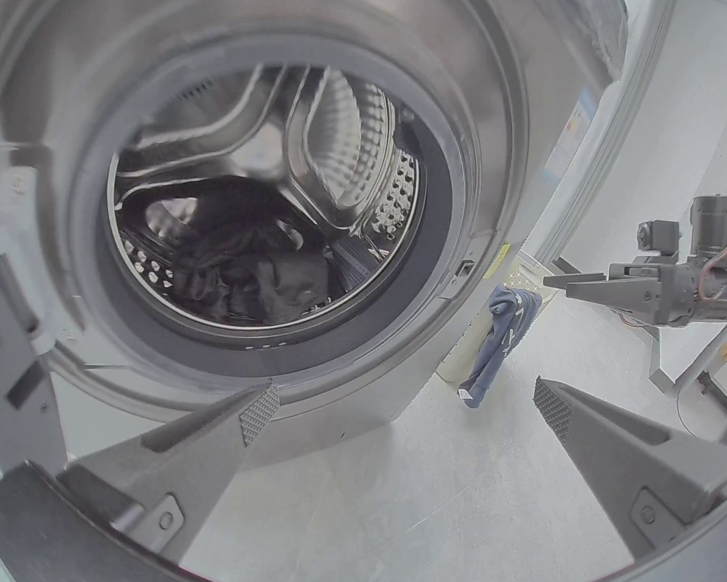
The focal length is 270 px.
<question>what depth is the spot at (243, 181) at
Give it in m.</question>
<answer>0.404 m</answer>
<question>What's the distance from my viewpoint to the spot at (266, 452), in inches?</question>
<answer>16.8 in</answer>
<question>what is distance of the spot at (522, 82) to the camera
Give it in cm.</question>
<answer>15.3 cm</answer>
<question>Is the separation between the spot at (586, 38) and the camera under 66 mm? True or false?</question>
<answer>False</answer>
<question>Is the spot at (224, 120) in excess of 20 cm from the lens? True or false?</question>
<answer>True</answer>
